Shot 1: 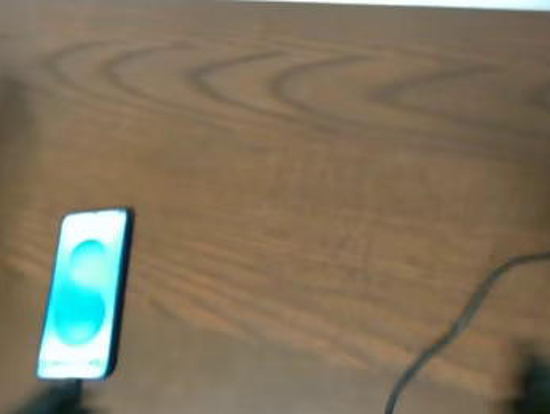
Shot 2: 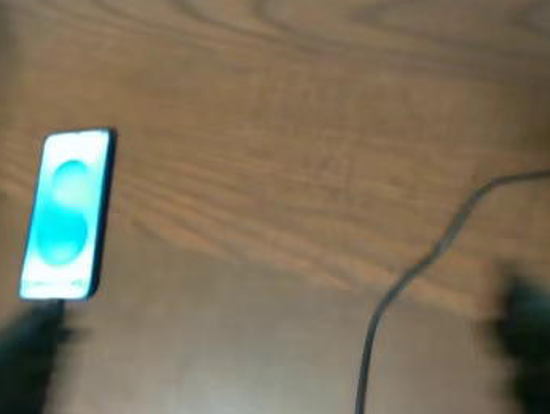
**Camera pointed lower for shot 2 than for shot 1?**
yes

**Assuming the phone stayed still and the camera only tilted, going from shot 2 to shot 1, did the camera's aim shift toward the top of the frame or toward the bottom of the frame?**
toward the top of the frame

